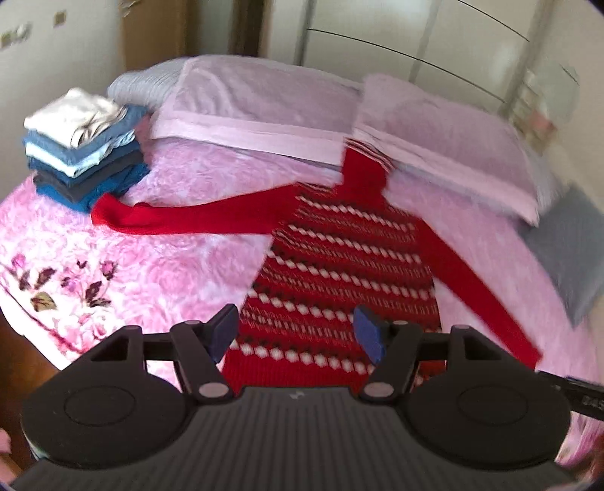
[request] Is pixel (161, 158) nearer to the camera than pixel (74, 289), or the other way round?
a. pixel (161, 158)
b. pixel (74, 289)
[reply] b
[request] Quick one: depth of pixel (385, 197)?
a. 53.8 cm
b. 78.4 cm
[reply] b
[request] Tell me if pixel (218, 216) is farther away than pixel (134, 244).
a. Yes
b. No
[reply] a
